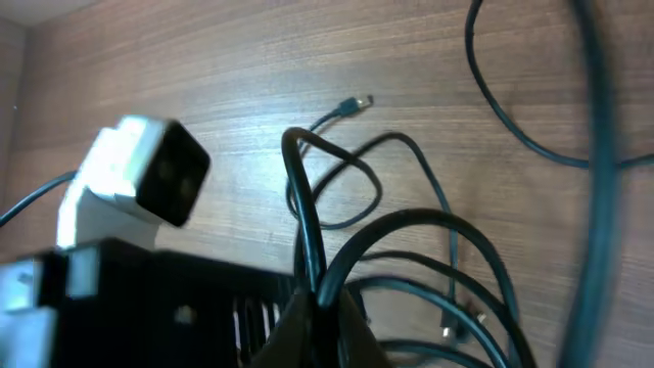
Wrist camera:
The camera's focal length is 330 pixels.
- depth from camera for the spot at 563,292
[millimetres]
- Roughly 256 millimetres
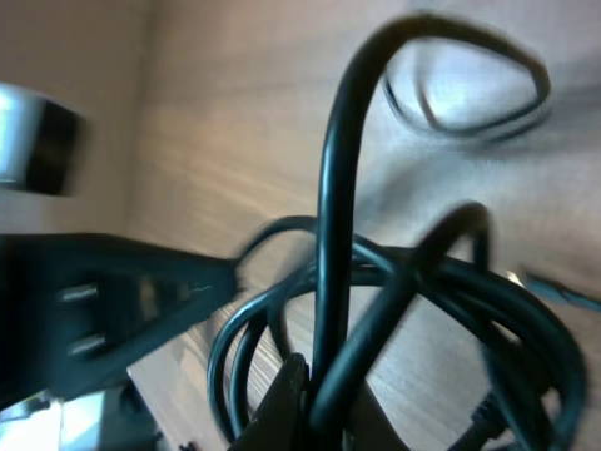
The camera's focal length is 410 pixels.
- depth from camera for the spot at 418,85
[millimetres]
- Roughly 295 millimetres
